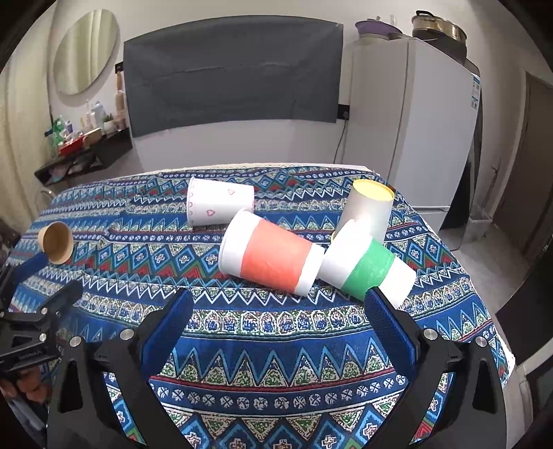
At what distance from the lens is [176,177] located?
43.4 centimetres

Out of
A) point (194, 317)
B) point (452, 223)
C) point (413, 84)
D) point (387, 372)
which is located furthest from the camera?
point (452, 223)

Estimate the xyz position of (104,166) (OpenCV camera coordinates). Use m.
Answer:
(-0.840, -0.313, 0.754)

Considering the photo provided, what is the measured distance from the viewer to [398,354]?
2.57 inches

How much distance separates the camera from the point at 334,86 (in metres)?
0.91

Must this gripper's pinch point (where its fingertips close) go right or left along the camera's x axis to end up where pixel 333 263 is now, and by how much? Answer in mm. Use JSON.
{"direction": "right", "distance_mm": 52}

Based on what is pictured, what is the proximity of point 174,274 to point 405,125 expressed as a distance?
81.3 centimetres

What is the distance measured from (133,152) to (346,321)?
1338 millimetres

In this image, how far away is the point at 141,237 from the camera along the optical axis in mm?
284

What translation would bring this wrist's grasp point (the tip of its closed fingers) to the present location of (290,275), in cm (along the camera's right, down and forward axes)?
(1.2, 0.5, 5.9)

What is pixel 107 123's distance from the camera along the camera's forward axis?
79.4 cm

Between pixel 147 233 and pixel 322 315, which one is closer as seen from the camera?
pixel 322 315

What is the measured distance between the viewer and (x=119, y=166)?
1.03 meters

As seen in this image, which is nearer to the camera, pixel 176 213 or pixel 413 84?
pixel 176 213

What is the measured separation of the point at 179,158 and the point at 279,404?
1.23m

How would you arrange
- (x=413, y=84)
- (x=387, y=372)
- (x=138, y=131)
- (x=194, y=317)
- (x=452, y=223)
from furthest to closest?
(x=452, y=223) → (x=138, y=131) → (x=413, y=84) → (x=194, y=317) → (x=387, y=372)

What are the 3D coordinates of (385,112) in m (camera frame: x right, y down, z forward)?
(0.452, -0.484, 0.687)

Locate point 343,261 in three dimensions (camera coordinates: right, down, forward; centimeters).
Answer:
(6.2, 2.8, 18.6)

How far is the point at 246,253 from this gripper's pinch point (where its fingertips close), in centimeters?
6.8

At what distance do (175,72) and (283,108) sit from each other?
60.5cm

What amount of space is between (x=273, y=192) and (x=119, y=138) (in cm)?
103.9

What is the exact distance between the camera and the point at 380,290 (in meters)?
0.10

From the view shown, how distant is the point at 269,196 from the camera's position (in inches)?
14.82

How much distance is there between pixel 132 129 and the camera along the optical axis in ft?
2.99

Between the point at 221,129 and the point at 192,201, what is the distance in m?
0.91

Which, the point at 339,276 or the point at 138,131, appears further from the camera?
the point at 138,131

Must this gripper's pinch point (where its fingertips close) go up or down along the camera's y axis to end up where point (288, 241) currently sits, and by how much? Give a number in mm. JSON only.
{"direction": "up", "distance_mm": 26}
